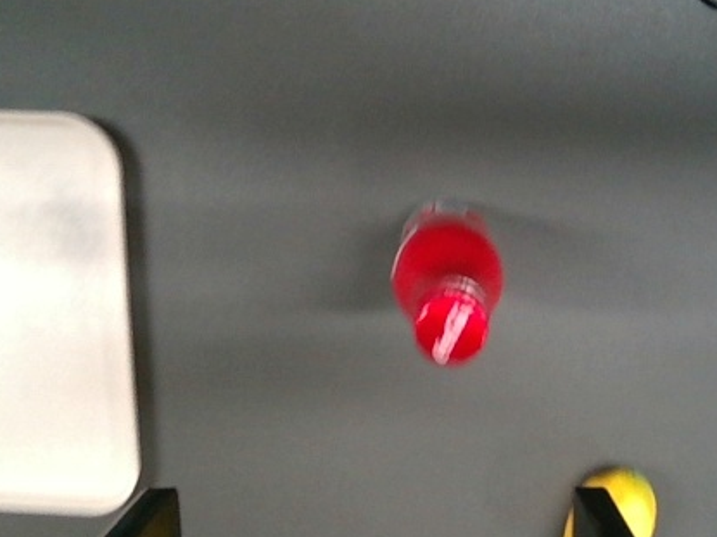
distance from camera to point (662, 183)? 0.386 metres.
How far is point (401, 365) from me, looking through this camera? 0.426 metres.
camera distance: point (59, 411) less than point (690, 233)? No.
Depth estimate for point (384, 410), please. 0.434 metres.
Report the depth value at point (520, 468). 0.432 metres.
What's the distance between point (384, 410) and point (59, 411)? 0.215 metres.
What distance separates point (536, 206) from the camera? 0.397 metres.
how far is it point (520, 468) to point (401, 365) 0.107 metres.
